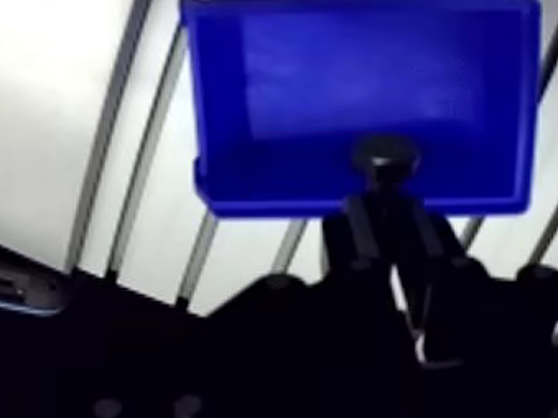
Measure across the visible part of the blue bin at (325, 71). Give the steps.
True size ≈ 16.9 cm
Opposite edges: (196, 107), (535, 102)
Size in the image = √((535 − 196)² + (107 − 102)²) = 339 px
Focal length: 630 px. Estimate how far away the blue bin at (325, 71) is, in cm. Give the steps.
Distance from the camera = focal length × true size / size in the image = 630 × 16.9 / 339 = 31.4 cm
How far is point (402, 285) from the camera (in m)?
0.152
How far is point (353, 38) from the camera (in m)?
0.339
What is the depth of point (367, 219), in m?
0.160
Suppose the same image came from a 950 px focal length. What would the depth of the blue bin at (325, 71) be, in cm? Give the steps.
Distance from the camera = focal length × true size / size in the image = 950 × 16.9 / 339 = 47.4 cm
